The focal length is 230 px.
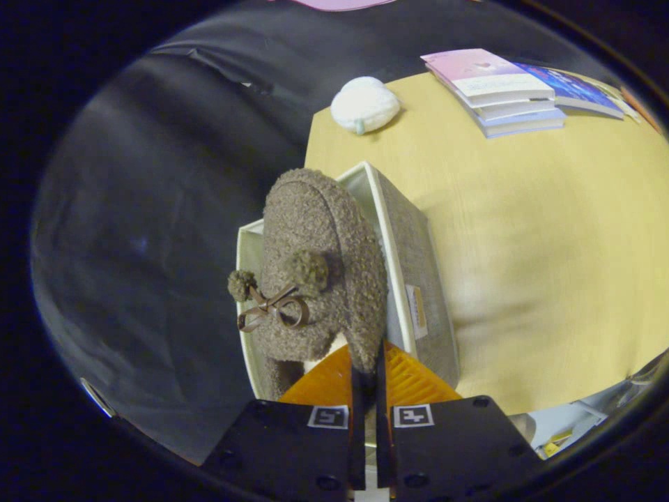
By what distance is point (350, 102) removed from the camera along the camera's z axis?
0.348 m

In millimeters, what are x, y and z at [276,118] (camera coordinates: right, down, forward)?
(-210, -492, 615)

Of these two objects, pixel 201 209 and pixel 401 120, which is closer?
pixel 401 120

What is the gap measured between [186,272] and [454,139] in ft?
1.890

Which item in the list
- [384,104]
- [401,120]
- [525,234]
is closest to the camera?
[525,234]

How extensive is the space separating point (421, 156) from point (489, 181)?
0.129m

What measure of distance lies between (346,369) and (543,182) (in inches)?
13.80

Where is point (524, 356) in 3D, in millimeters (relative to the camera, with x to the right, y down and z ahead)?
(228, 150, 178)

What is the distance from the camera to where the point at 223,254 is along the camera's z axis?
46.9cm

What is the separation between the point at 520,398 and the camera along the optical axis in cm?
15.6

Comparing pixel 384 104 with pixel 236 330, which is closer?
pixel 384 104

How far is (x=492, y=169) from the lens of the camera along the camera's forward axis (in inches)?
10.13

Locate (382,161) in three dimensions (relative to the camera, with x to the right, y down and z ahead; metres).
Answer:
(0.082, -0.191, 0.387)

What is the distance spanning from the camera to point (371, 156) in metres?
0.406

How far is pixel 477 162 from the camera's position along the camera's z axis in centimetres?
27.3

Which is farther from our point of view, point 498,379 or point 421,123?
point 421,123

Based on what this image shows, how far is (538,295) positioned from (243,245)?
1.180ft

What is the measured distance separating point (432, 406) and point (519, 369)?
0.249 meters

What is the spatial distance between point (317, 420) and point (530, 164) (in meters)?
0.394

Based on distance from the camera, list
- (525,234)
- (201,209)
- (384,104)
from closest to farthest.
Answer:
(525,234), (384,104), (201,209)

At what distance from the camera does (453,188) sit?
0.292m

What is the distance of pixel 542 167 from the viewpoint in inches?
8.06

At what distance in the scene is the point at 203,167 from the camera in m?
0.433
